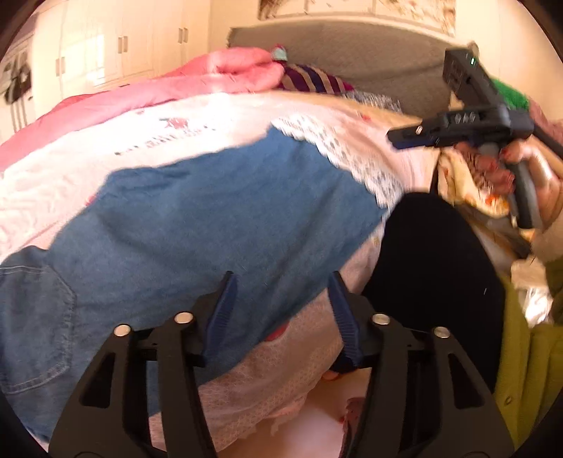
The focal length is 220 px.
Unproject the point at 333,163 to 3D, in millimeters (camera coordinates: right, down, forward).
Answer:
(59, -69, 234)

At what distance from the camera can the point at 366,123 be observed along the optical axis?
441 mm

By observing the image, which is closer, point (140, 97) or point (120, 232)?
point (120, 232)

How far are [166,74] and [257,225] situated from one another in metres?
1.344

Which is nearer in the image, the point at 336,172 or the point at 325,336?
the point at 325,336

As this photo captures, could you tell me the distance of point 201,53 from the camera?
6.843ft

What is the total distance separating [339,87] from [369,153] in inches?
36.26

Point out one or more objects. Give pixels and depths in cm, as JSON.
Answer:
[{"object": "headboard", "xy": [352, 60], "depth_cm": 104.7}]

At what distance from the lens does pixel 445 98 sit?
0.784 metres

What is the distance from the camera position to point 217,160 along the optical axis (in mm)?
222

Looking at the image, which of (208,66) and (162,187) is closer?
(162,187)

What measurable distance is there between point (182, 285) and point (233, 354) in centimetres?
5.2

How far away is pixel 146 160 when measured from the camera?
0.896 feet

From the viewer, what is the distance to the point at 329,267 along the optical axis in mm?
166

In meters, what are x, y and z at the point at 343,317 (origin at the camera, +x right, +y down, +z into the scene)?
(0.028, 0.042, 0.089)

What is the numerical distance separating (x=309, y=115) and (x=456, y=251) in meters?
0.433

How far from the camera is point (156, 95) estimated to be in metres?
0.570

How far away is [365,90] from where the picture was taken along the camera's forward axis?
1.079 metres
